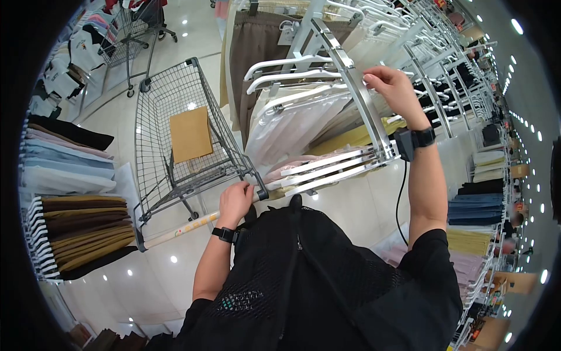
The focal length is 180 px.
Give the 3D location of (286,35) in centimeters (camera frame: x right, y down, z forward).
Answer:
(-1.8, -42.6, 40.5)

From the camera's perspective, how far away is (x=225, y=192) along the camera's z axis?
1.649 feet

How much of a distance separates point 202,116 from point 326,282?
1.056 metres

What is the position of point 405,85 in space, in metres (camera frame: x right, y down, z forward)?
(0.221, -0.183, 0.262)

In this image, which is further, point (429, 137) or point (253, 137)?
point (253, 137)

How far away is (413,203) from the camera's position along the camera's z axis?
35.2cm

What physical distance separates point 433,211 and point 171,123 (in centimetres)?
127.4

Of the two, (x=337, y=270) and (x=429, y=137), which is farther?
(x=429, y=137)

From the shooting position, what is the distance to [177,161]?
0.916 metres

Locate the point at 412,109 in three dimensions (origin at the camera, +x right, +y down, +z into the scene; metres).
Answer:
(0.231, -0.134, 0.269)

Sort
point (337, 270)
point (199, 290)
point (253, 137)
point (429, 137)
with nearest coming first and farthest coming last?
1. point (337, 270)
2. point (429, 137)
3. point (199, 290)
4. point (253, 137)

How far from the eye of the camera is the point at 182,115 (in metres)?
0.910

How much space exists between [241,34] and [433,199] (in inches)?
24.79

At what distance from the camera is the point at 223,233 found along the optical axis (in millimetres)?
427

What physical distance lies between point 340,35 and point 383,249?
189.7 cm

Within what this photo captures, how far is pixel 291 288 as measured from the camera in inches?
8.40

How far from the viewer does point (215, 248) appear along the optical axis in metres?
0.401

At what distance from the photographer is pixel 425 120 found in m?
0.269

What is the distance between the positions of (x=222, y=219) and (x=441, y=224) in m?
0.541

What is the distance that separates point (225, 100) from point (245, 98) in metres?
0.577

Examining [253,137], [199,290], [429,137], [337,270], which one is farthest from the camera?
[253,137]

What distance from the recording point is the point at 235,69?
1.707 ft

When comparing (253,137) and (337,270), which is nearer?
(337,270)
